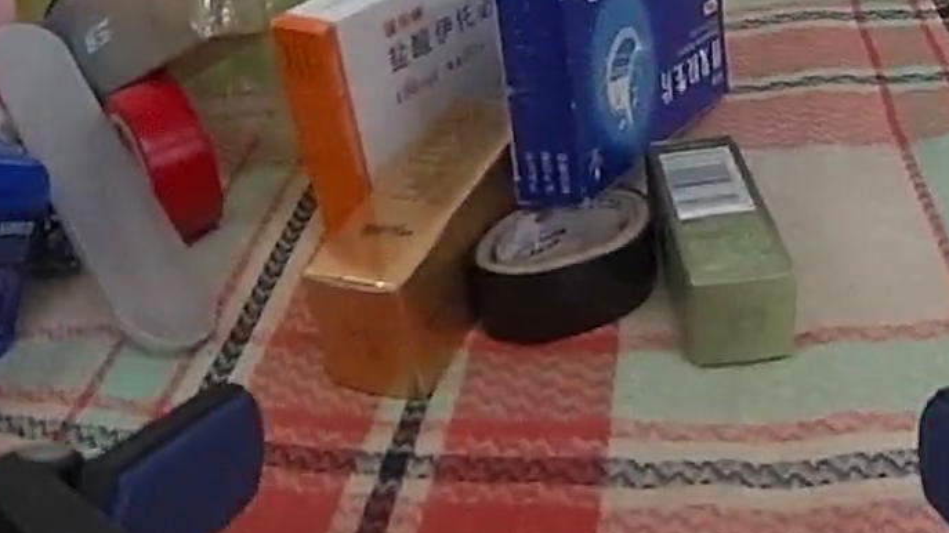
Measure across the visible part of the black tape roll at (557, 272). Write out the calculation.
Real span ≈ 2.9 cm
Opposite edges: (550, 210), (580, 333)
Apparent span = √((580 − 550)² + (333 − 210)²) = 127 px
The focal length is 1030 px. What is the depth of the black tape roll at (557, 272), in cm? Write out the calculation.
Depth = focal length × real span / apparent span = 1030 × 2.9 / 127 = 23.5 cm
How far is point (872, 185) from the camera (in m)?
0.267
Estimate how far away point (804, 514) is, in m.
0.173
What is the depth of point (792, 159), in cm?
28.6
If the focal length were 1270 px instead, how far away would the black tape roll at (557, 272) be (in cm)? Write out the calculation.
Depth = focal length × real span / apparent span = 1270 × 2.9 / 127 = 29.0 cm
